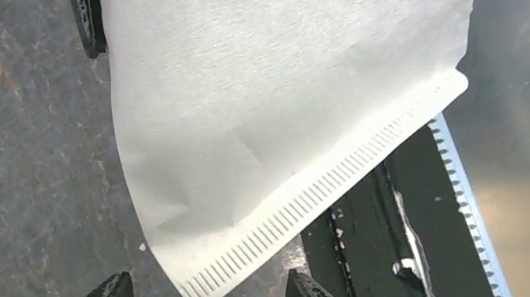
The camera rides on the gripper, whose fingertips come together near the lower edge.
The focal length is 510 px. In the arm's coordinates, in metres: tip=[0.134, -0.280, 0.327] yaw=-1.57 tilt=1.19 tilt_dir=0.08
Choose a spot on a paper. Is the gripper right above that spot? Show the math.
Paper: pixel (287, 43)
Going straight down, the gripper lands at: (208, 285)
Error right in the picture ≈ 0.028 m
Error up in the picture ≈ 0.045 m
Picture right, in the arm's axes = (cos(yaw), sin(yaw)) = (cos(-1.57), sin(-1.57)) = (0.001, -1.000)
Picture up, in the arm's axes = (-sin(yaw), cos(yaw)) = (1.000, 0.001)
Move = error right × picture right + error up × picture up = 0.028 × (0.001, -1.000) + 0.045 × (1.000, 0.001) = (0.045, -0.028) m
New position = tip + move = (0.134, -0.280) + (0.045, -0.028) = (0.179, -0.308) m
Distance to move = √(0.045² + (-0.028)²) = 0.053 m
Lined up (within 0.02 m)? 0.053 ≥ 0.02, so no
